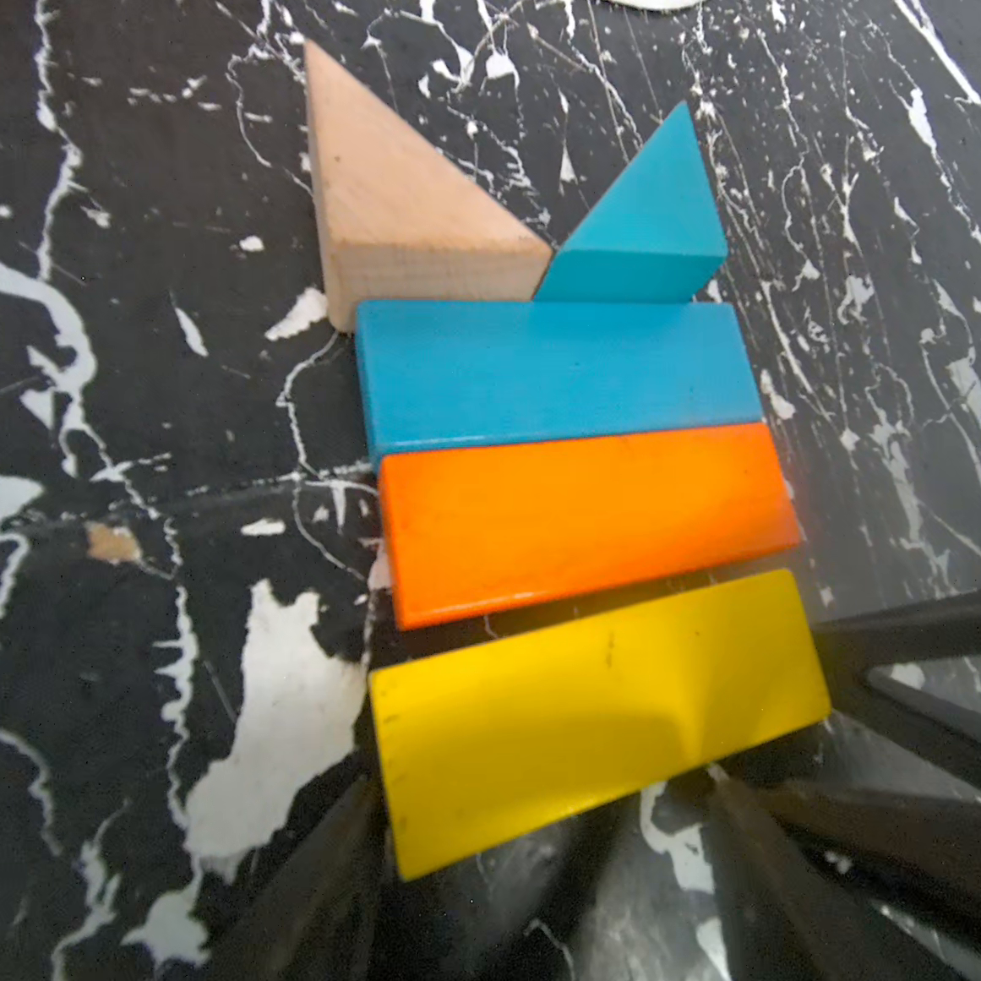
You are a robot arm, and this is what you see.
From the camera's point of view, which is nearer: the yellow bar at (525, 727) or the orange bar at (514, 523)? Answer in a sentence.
Measured from the camera, the closer of the yellow bar at (525, 727) and the orange bar at (514, 523) is the yellow bar.
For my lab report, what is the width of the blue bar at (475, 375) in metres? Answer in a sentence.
The width of the blue bar at (475, 375) is 0.028 m.
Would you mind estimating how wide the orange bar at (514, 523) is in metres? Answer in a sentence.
Side to side, the width of the orange bar at (514, 523) is about 0.028 m.
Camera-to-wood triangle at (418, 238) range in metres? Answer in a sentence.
In camera coordinates, the wood triangle at (418, 238) has a depth of 0.099 m.
